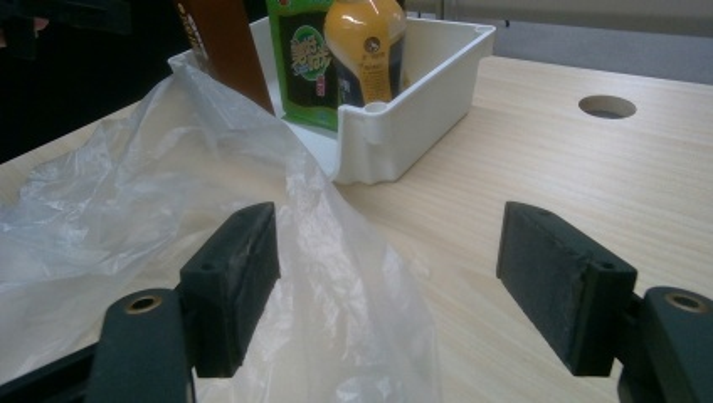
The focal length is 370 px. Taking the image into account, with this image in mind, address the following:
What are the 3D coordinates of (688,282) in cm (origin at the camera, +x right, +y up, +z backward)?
(20.0, -4.9, -21.8)

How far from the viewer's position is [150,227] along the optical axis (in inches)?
10.01

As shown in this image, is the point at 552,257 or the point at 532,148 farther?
the point at 532,148

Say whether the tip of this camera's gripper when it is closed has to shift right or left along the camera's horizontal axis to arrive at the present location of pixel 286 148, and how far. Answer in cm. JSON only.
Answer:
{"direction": "left", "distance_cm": 3.9}

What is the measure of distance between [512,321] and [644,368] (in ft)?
0.53

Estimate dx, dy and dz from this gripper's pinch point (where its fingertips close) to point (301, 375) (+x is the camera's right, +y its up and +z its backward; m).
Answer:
(-0.038, -0.089, -0.089)

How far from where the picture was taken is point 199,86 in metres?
0.19

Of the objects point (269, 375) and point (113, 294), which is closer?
point (269, 375)

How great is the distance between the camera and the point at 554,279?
77 mm

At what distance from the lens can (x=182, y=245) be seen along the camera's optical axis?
0.899 ft

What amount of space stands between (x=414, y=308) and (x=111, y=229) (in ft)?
0.67

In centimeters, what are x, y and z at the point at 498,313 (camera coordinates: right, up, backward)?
(8.5, -6.7, -21.7)

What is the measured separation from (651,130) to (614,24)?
1.30m

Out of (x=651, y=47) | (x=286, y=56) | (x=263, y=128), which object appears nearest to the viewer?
(x=263, y=128)

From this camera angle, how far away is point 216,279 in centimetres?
6.4

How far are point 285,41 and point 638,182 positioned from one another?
339mm

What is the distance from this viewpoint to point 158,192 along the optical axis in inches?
9.48

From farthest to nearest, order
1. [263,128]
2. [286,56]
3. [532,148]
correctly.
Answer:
[286,56]
[532,148]
[263,128]

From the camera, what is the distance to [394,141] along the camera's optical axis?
28.0 centimetres

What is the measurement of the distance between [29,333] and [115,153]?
0.12 metres

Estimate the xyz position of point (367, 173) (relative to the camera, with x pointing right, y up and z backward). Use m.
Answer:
(0.010, 0.023, -0.303)

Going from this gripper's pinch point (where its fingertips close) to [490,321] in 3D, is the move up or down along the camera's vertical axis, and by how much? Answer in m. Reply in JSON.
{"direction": "down", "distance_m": 0.064}

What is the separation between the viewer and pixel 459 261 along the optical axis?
0.25 m

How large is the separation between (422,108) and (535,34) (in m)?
2.37

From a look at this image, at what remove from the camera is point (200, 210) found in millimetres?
275

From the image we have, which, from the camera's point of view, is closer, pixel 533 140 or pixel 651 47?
pixel 533 140

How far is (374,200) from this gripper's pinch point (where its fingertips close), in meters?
0.19
